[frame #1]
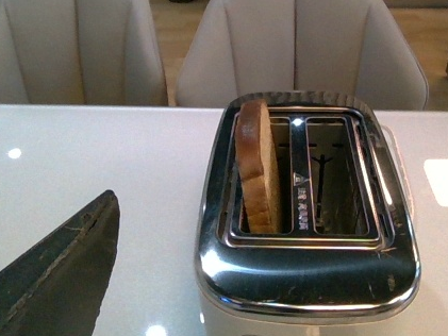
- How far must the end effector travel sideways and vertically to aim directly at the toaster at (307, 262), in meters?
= right 0.023, down 0.148
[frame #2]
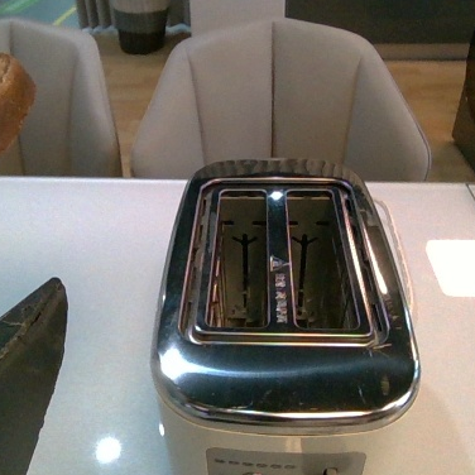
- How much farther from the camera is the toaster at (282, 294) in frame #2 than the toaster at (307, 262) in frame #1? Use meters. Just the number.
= 0.042
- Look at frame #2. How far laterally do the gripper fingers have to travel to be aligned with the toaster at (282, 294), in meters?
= right 0.023
